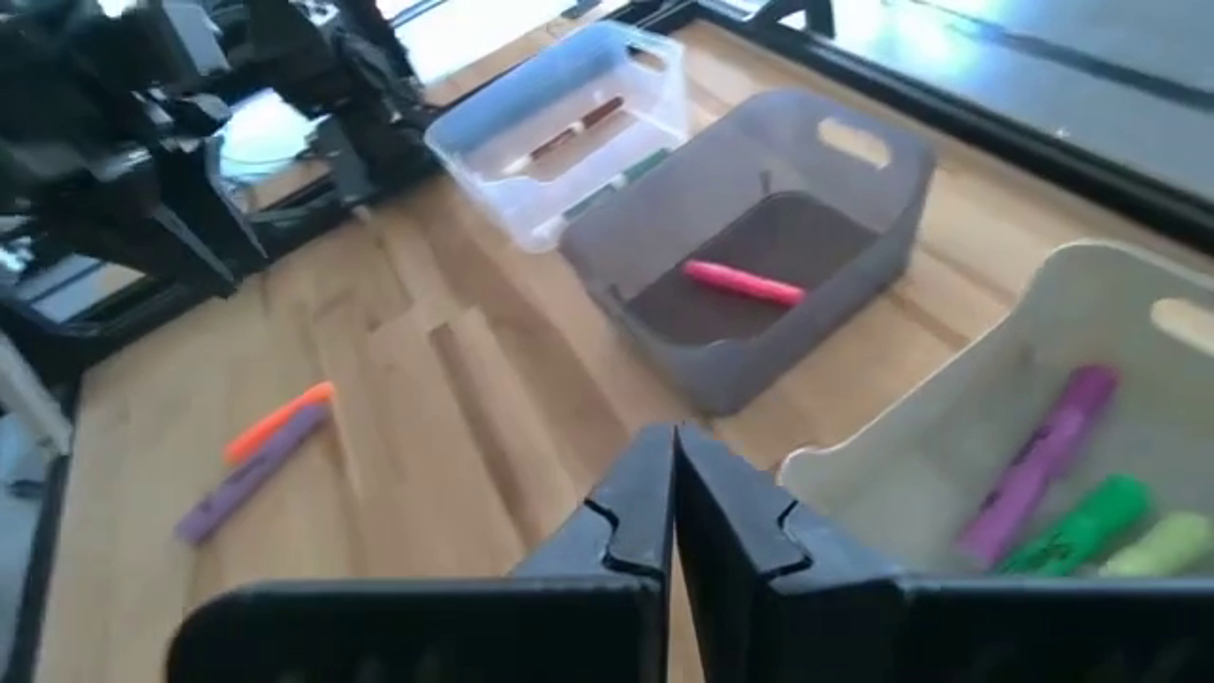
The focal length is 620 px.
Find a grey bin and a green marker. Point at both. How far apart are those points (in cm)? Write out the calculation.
Grey bin: pixel (765, 200), depth: about 46.4 cm
Green marker: pixel (1114, 503), depth: about 26.5 cm
Gap across the image: about 20.7 cm
Depth gap = 46.4 - 26.5 = 19.9 cm
Distance = sqrt(gap across the image^2 + depth gap^2) = sqrt(20.7^2 + 19.9^2) = 28.7 cm
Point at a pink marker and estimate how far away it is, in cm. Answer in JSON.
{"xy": [1051, 448], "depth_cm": 28.5}
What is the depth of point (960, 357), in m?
0.285
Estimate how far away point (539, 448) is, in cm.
38.9
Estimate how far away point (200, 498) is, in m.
0.445
